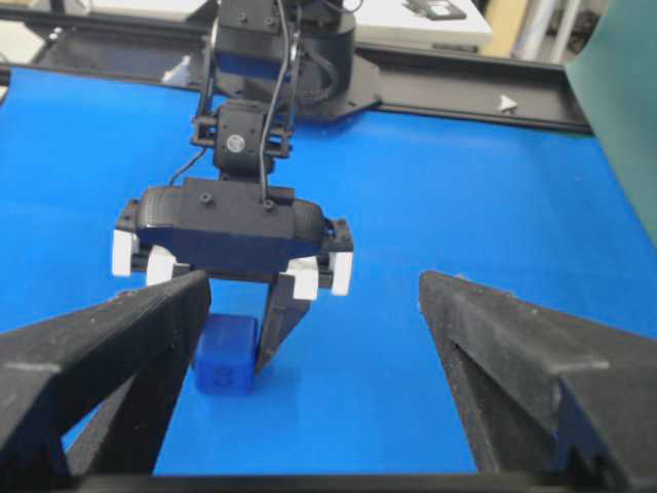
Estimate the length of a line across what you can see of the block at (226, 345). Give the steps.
Real size ≈ 5.5 cm
Endpoints: (222, 394), (229, 314)
Size in the image = √((229 − 222)² + (394 − 314)²) = 80 px
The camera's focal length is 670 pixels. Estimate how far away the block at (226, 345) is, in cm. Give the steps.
Distance from the camera = focal length × real size / size in the image = 670 × 5.5 / 80 = 46.1 cm
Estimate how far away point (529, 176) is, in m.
0.715
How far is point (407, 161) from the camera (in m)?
0.707
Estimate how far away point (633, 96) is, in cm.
73.7
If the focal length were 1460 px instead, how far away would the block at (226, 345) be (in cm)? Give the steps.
Distance from the camera = focal length × real size / size in the image = 1460 × 5.5 / 80 = 100.4 cm
